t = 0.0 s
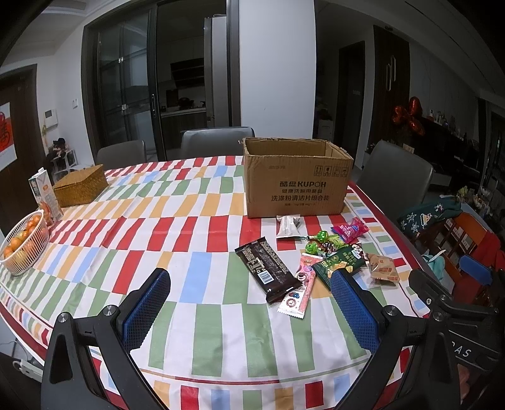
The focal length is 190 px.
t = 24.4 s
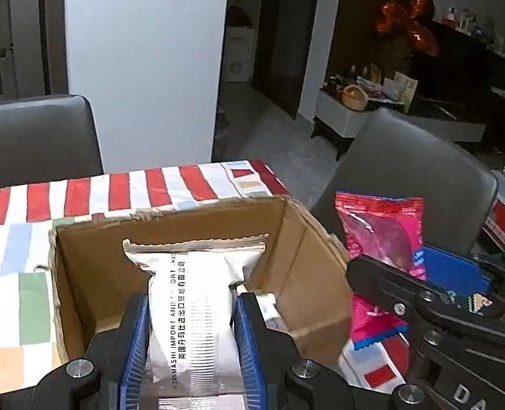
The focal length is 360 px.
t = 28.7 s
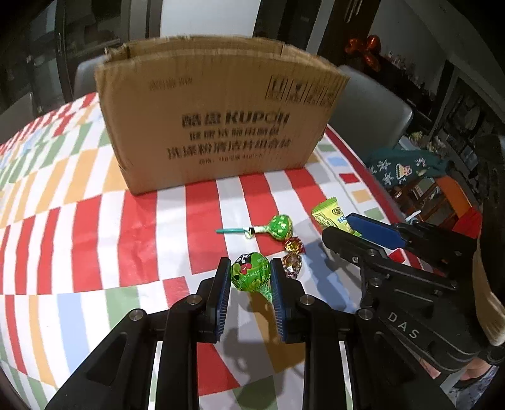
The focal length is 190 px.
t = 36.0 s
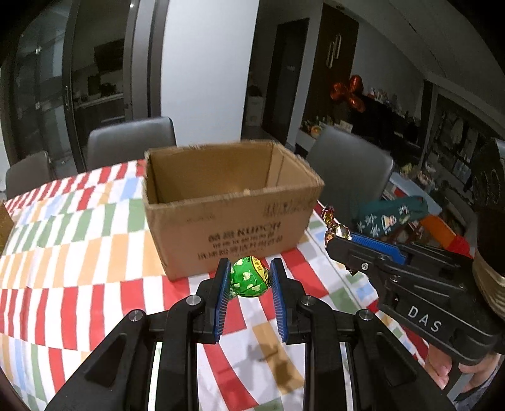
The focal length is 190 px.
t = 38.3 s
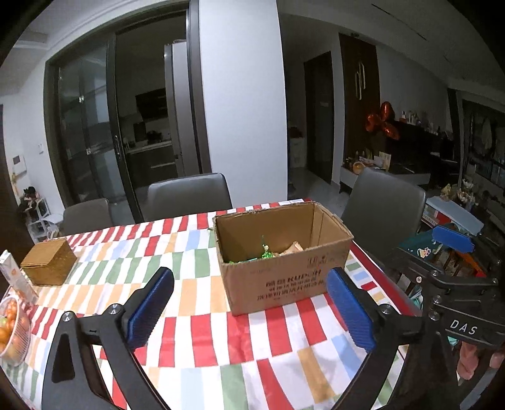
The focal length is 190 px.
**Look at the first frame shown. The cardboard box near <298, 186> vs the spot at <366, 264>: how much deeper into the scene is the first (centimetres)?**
8.7 cm

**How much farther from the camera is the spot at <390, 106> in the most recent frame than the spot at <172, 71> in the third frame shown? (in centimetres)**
178.3 cm

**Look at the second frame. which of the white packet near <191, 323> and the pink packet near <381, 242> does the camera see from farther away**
the pink packet

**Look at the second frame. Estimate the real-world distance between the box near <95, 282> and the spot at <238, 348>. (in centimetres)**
25.5 cm

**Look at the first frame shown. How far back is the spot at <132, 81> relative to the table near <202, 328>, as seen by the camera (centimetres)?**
96.9 cm

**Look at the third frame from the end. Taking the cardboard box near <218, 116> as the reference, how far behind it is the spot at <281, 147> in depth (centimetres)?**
6.2 cm

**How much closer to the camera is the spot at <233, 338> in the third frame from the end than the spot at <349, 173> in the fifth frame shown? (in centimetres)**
206.4 cm

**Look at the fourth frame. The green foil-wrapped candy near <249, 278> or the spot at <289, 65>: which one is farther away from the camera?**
the spot at <289, 65>

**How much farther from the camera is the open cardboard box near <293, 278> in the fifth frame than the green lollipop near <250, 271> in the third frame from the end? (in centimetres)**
20.3 cm

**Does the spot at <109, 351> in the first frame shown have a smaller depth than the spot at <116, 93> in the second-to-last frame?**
yes

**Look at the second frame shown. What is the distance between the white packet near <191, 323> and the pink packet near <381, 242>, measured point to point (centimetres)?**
10.0 cm

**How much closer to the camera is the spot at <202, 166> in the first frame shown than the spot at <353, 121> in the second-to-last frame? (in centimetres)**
156.4 cm

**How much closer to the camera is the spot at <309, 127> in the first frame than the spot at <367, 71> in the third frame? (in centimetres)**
22.6 cm

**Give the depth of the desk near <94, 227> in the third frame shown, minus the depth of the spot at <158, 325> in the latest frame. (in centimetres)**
-15.6 cm

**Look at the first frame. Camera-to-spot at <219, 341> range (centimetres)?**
21.8 cm

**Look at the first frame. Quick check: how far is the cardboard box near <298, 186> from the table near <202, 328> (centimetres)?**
32.0 cm

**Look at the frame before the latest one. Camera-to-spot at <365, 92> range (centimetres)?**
214.9 cm

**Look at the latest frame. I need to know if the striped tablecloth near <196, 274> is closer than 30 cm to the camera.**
no

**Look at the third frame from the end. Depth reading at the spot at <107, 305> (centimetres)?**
12.9 cm

